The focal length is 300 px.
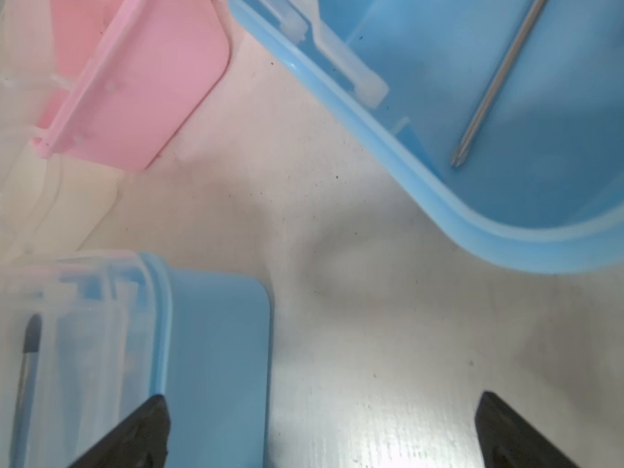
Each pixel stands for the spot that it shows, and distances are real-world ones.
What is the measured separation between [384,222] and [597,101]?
0.086 m

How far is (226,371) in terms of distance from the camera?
0.468ft

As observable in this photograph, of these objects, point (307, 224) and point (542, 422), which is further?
point (307, 224)

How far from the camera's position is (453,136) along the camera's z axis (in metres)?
0.135

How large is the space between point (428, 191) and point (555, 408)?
93 mm

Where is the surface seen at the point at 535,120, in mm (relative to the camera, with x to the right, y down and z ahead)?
(87, -41, 120)

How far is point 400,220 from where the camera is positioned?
142 mm

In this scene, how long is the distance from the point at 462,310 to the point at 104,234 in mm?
303

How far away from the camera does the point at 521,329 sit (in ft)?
0.369

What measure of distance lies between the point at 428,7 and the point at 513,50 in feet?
0.157

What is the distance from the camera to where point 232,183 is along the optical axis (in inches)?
8.05

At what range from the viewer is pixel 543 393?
10.7 centimetres

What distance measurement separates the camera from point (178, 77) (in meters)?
0.214

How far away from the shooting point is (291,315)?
0.543ft

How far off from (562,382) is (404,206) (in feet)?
0.272

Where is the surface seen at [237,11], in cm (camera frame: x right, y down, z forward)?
(-2.7, -7.4, 11.1)

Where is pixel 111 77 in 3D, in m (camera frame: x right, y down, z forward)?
(-0.127, -0.092, 0.194)

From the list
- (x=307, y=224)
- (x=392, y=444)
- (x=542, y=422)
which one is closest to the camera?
(x=542, y=422)

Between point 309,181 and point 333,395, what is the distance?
0.104 meters

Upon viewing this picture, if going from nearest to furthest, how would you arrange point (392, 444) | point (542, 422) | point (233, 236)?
point (542, 422) → point (392, 444) → point (233, 236)

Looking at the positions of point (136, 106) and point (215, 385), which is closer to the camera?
point (215, 385)

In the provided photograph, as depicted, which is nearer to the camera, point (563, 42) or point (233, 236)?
point (563, 42)

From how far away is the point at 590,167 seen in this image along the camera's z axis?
0.110 m
